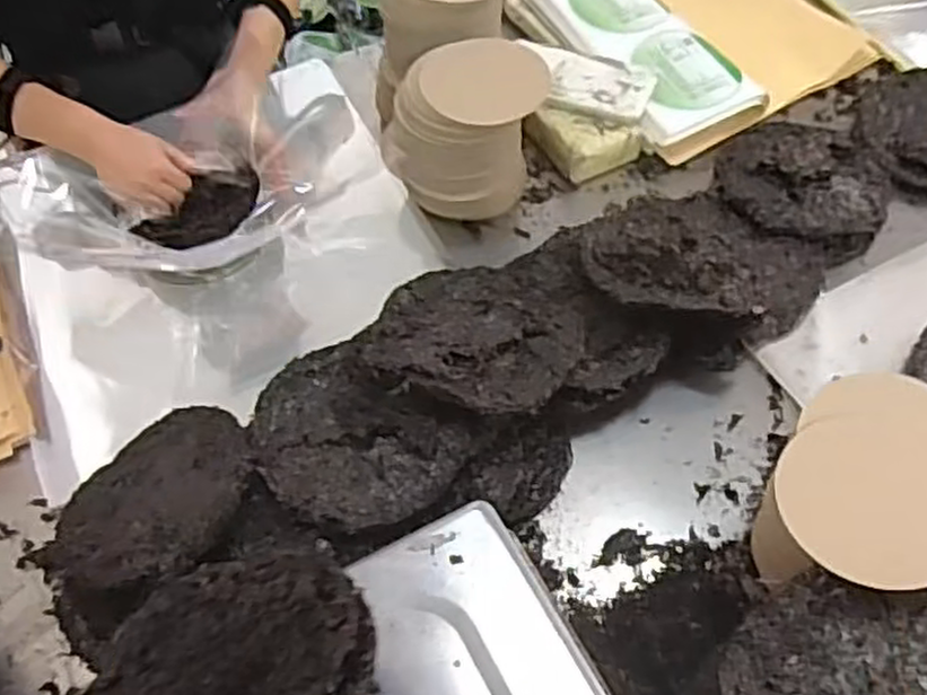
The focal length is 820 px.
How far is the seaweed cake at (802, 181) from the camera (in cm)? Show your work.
Edge pixels: (713, 165), (890, 200)
Actual size: about 21.0 cm
Size in pixels = sqrt((890 - 713)^2 + (200 - 165)^2) = 180 px
Distance from the camera = focal length * actual size / size in pixels = 820 * 21.0 / 180 = 95.7 cm
